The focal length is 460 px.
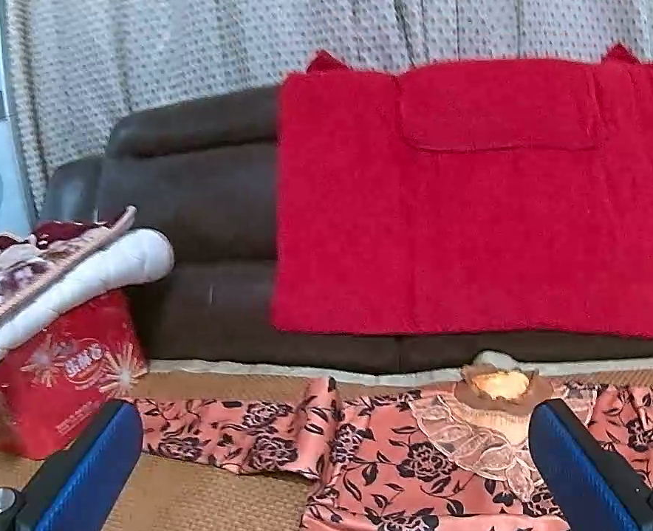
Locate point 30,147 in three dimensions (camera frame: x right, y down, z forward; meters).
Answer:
(-0.915, -0.367, 1.150)

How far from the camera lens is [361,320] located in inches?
29.83

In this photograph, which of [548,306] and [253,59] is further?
[253,59]

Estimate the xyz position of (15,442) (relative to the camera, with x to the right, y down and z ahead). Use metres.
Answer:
(-0.482, 0.270, 0.540)

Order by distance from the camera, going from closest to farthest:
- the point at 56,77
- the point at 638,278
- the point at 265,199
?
1. the point at 638,278
2. the point at 265,199
3. the point at 56,77

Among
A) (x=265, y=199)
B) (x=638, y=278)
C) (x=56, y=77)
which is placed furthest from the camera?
(x=56, y=77)

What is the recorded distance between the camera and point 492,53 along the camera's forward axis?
0.937 m

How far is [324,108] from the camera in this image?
842 millimetres

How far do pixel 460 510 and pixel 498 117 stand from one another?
65.2 cm

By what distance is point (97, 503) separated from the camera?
0.081 metres

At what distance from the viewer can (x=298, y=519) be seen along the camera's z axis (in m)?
0.455

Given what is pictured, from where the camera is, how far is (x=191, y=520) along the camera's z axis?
1.487 feet

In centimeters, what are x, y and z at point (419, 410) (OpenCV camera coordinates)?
(12.8, 20.1, 59.7)

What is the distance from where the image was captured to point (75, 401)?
610 mm

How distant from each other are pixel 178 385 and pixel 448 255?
20.29 inches

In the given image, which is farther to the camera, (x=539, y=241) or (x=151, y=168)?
(x=151, y=168)

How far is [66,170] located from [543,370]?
4.148 feet

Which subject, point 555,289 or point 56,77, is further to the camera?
point 56,77

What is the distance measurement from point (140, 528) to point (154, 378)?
35.8 cm

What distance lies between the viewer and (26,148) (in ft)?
3.753

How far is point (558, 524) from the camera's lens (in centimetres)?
35.0

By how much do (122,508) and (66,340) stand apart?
0.278 m

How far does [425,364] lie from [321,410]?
0.849 feet
